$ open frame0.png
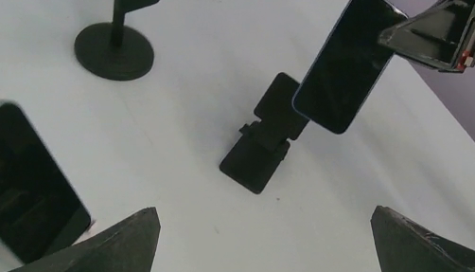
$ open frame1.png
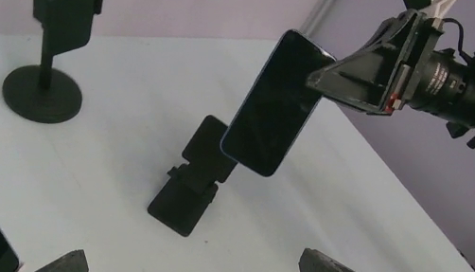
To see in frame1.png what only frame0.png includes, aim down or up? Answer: Down
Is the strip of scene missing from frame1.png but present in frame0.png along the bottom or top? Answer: Bottom
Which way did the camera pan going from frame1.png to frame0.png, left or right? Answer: Left
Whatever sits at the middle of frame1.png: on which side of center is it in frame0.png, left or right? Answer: Right
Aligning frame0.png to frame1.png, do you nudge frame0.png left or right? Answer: Left
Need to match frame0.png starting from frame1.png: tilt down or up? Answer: Down
